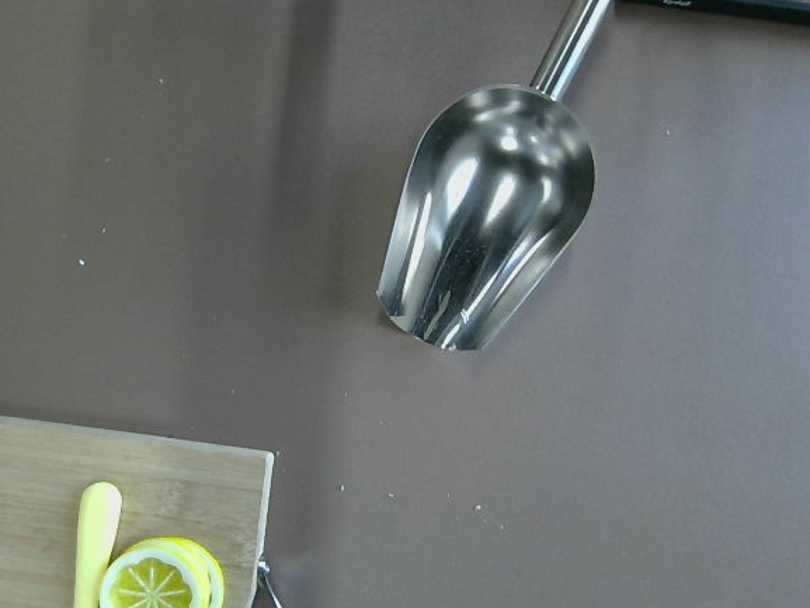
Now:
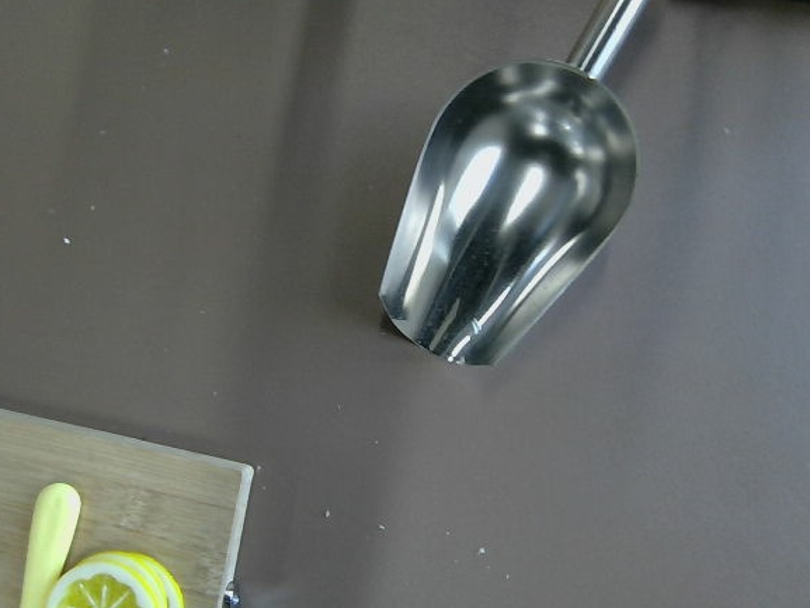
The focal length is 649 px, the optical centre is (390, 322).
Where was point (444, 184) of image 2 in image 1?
[430, 194]
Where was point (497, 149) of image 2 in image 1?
[474, 161]
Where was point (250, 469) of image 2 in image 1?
[271, 455]
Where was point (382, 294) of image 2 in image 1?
[380, 293]
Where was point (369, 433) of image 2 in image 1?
[375, 415]
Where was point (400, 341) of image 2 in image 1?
[396, 334]
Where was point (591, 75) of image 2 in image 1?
[552, 97]
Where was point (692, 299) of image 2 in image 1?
[645, 281]
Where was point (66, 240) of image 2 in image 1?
[81, 262]
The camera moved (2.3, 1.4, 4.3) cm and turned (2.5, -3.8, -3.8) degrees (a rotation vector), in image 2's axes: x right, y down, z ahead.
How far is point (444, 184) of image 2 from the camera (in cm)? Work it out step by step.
Same point in image 1: (430, 194)
Lens distortion: small
Without the rotation = (430, 194) rotated by (-2.5, 3.8, 3.8) degrees = (480, 227)
Disparity in y = 227 − 184 = 43 px
Pixels from centre = 227 − 322 = -95 px
Depth = (focal length × move down − pixels from centre × move ahead) / disparity = (649 × 1.4 − (-95) × 4.3) / 43 = (908.6 − (-408.5)) / 43 = 1317.1 / 43 = 30.6 cm
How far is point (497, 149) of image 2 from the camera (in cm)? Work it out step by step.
Same point in image 1: (474, 161)
Lens distortion: small
Without the rotation = (474, 161) rotated by (-2.5, 3.8, 3.8) degrees = (527, 196)
Disparity in y = 196 − 149 = 47 px
Pixels from centre = 196 − 322 = -126 px
Depth = (focal length × move down − pixels from centre × move ahead) / disparity = (649 × 1.4 − (-126) × 4.3) / 47 = (908.6 − (-541.8)) / 47 = 1450.4 / 47 = 30.9 cm
